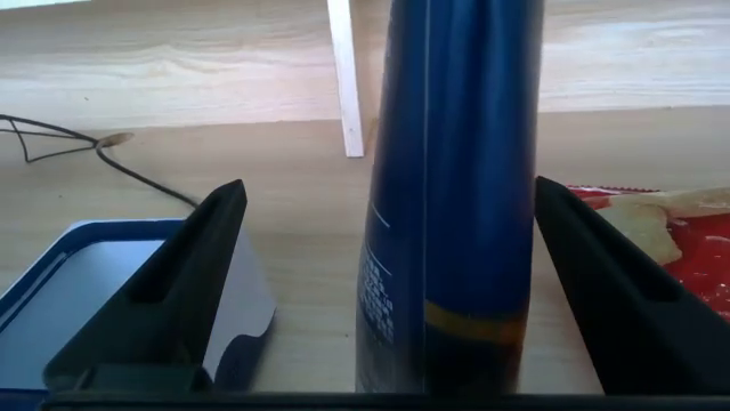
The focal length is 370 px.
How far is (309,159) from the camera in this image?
36.1cm

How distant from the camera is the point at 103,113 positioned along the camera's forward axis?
1.605 ft

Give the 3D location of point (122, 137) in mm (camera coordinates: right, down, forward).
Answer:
(-302, -87, 466)

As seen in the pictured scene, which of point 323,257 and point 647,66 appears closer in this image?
point 323,257

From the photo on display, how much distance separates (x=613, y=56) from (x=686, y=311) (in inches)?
14.63

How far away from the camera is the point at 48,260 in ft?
0.526

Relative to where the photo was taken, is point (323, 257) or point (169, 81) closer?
point (323, 257)

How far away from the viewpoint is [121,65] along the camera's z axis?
444 mm

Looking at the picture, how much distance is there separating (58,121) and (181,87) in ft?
0.677

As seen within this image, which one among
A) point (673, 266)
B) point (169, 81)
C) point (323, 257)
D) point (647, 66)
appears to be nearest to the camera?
point (673, 266)

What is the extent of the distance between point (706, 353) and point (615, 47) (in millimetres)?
381

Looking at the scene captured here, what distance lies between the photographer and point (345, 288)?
22.0 centimetres

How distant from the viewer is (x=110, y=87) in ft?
1.523

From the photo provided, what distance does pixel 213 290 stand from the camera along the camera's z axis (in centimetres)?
9.3

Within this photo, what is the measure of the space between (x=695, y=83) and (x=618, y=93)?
65mm

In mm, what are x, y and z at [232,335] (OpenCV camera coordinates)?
(-53, 52, 152)

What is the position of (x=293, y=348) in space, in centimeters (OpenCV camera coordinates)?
(-3.5, 7.2, 18.9)

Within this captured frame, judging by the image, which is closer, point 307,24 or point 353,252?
point 353,252

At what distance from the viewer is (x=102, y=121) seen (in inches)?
19.53

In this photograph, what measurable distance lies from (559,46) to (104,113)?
1.803 feet

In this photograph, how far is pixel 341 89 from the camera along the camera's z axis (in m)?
0.318

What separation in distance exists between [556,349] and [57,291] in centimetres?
21.6

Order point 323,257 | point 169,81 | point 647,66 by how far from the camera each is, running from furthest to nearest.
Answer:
point 169,81 > point 647,66 > point 323,257
